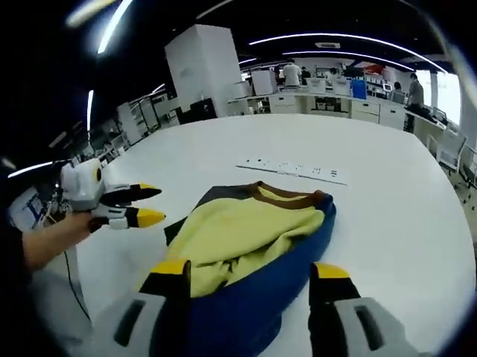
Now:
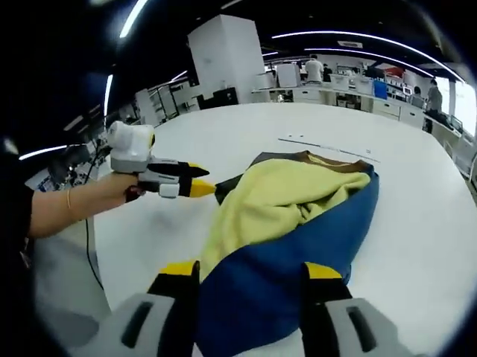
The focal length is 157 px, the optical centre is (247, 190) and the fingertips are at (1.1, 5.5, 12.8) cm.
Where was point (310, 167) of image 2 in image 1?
[257, 207]
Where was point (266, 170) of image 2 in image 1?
[208, 215]
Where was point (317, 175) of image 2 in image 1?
[263, 216]
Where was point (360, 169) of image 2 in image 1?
[315, 204]
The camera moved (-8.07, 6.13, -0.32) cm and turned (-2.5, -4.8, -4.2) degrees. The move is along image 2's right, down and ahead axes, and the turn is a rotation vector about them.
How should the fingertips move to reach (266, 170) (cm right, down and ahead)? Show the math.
In image 1: (208, 215)
Lens distortion: small
Without the rotation = (208, 215) rotated by (2.5, 4.8, 4.2) degrees = (220, 205)
Parallax in x = 220 - 266 = -46 px
Pixels from centre = 220 - 247 = -27 px
Depth = (focal length * move right - pixels from centre * move ahead) / parallax = (157 * (-8.07) - (-27) * (-0.32)) / (-46) = (-1266.99 - 8.64) / (-46) = -1275.63 / (-46) = 27.7 cm
Right of the camera = (x - centre x) * depth / focal length = (266 - 247) * 27.7 / 157 = 3.4 cm
Down from the camera = (y - centre y) * depth / focal length = (170 - 190) * 27.7 / 157 = -3.5 cm
From the fingertips = (right, down, depth) - fingertips = (3.4, -3.5, 27.7) - (1.1, 5.5, 12.8) = (2.3, -9.0, 14.9) cm
Is that point where the fingertips would close? no
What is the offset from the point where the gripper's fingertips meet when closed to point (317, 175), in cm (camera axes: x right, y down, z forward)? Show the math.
In image 1: (263, 216)
Lens distortion: too large to triangulate
Depth ≈ 25.9 cm
Right of the camera ≈ 12.6 cm
Down from the camera ≈ -2.8 cm
From the fingertips = (right, down, depth) - fingertips = (12.6, -2.8, 25.9) - (1.1, 5.5, 12.8) = (11.5, -8.3, 13.1) cm
Is that point where the fingertips would close? no
